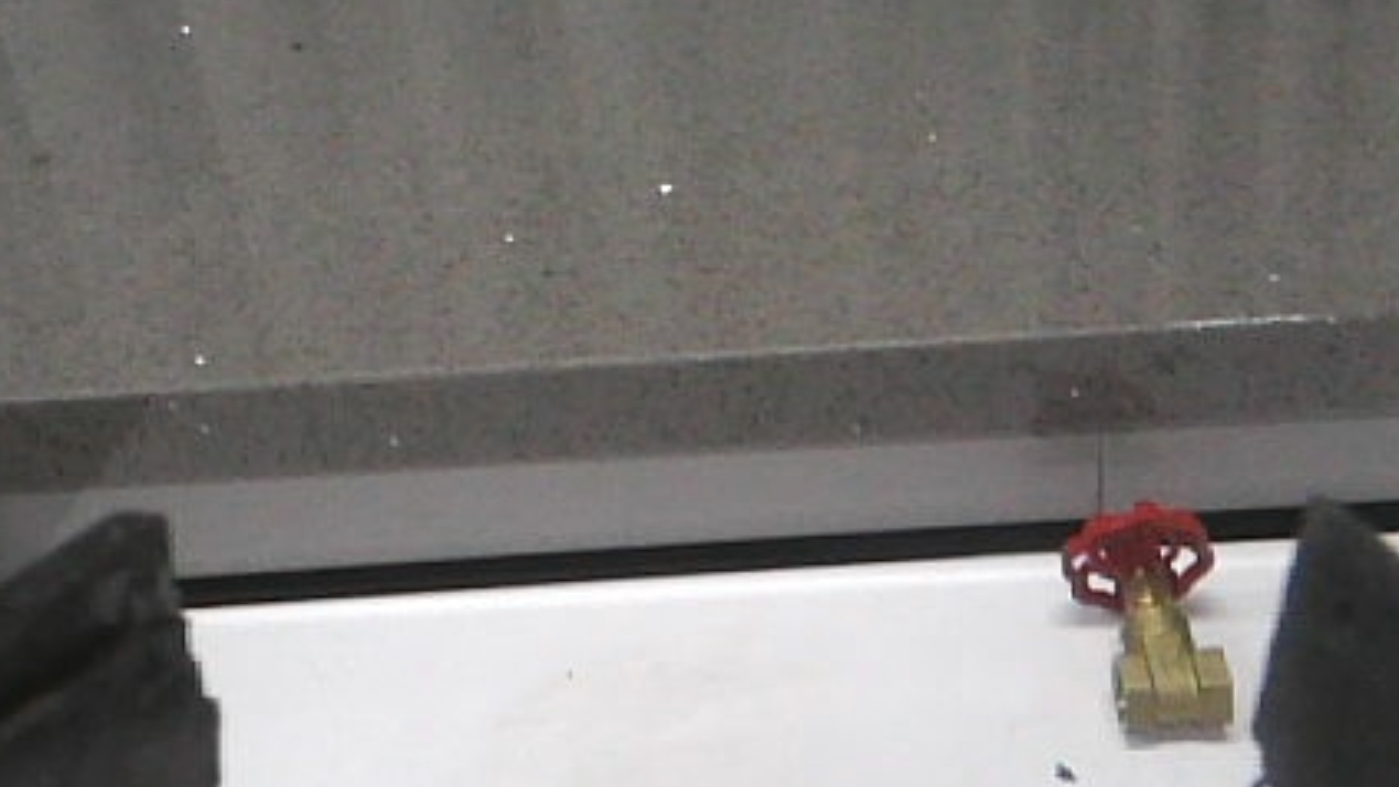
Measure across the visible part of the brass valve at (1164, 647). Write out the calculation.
Actual size ≈ 7.2 cm
Endpoints: (1123, 513), (1189, 728)
Size in the image = sqrt((1189 - 1123)^2 + (728 - 513)^2) = 225 px
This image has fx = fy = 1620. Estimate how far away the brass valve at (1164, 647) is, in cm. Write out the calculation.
Distance = focal length * actual size / size in the image = 1620 * 7.2 / 225 = 51.8 cm
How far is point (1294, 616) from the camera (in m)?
0.11
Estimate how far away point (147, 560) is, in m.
0.10
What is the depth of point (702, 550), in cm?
62.1
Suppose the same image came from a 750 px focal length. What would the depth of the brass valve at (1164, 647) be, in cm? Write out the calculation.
Distance = focal length * actual size / size in the image = 750 * 7.2 / 225 = 24.0 cm
